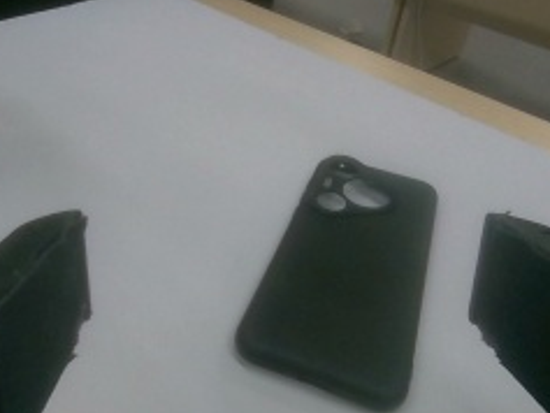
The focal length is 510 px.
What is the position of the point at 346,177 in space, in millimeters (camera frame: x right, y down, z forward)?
(45, -18, 325)

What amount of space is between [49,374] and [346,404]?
0.546 ft

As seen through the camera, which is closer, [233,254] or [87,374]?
[87,374]

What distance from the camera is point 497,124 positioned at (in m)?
0.464

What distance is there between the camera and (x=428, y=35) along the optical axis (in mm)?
1853

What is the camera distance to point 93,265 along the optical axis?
25.9 cm

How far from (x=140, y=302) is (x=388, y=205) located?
15.6cm

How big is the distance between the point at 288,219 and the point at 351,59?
0.967 feet

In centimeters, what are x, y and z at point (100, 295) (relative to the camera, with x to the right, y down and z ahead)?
(-8.7, 4.4, 24.5)

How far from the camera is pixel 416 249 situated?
28.3cm

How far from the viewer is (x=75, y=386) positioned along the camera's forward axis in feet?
0.683

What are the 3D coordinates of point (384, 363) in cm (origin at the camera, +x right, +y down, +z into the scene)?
(4.7, 6.8, 22.5)

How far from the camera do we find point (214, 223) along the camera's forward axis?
0.295 meters

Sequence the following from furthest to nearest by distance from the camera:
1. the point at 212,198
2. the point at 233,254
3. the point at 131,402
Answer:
the point at 212,198 > the point at 233,254 > the point at 131,402

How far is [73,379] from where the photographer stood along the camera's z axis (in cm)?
21.0

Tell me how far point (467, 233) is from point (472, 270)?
0.104 feet

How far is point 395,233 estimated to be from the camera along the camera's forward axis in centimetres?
29.1

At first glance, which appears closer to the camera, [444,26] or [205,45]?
[205,45]

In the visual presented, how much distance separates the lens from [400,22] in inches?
67.92

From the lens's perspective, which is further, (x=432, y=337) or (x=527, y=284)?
(x=432, y=337)

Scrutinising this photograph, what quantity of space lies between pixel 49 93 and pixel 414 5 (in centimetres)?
156.9

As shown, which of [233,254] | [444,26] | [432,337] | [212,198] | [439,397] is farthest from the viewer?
[444,26]

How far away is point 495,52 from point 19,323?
97.73 inches
